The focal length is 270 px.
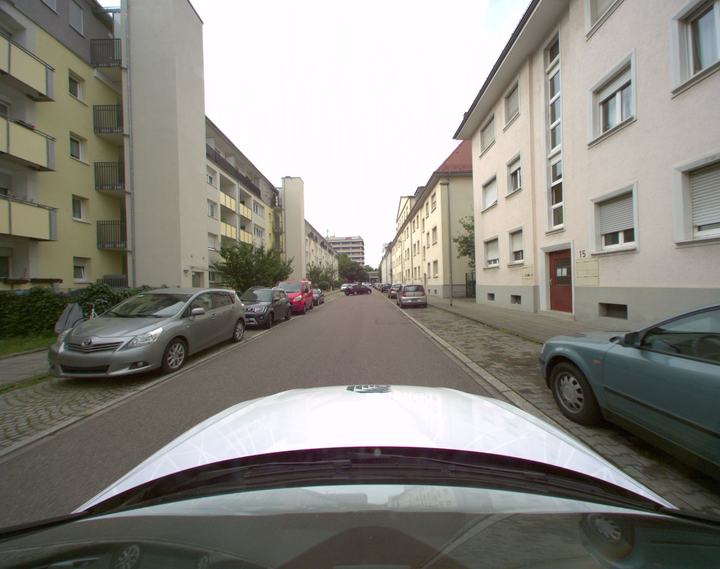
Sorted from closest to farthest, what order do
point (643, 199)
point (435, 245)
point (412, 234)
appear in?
point (643, 199), point (435, 245), point (412, 234)

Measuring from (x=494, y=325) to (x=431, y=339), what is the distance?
277cm

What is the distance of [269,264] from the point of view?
23023 mm

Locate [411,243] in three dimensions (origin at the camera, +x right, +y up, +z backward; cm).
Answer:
(643, 535, -3741)

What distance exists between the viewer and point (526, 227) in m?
10.9

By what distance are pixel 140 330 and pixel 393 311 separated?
11.5m

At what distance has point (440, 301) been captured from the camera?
19297 mm

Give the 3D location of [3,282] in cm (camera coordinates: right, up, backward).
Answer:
(-1215, 3, -906)

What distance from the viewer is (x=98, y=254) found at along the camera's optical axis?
517 inches

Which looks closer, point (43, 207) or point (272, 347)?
point (272, 347)

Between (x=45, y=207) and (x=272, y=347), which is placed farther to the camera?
(x=45, y=207)

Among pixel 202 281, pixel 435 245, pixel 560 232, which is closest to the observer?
pixel 560 232

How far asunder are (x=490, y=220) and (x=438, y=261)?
983 centimetres

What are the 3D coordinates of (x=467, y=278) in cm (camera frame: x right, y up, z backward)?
(842, 37, -2220)

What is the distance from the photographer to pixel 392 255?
67.1m

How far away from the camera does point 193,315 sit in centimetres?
589

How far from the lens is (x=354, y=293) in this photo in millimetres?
36186

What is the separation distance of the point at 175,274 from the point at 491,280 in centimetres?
1576

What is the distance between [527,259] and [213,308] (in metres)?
11.2

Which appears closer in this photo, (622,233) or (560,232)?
(622,233)

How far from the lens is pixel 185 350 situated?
18.4 feet

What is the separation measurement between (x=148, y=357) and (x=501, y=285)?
13.2 metres

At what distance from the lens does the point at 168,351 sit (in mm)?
5166
